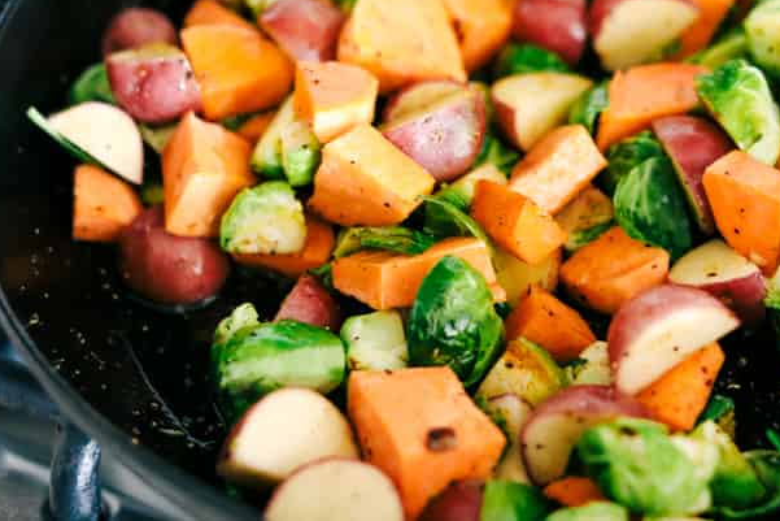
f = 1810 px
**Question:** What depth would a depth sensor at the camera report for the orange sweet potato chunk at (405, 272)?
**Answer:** ~465 millimetres

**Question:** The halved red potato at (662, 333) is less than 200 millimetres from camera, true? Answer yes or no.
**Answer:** no

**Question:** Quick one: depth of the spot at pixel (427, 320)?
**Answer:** ~446 millimetres

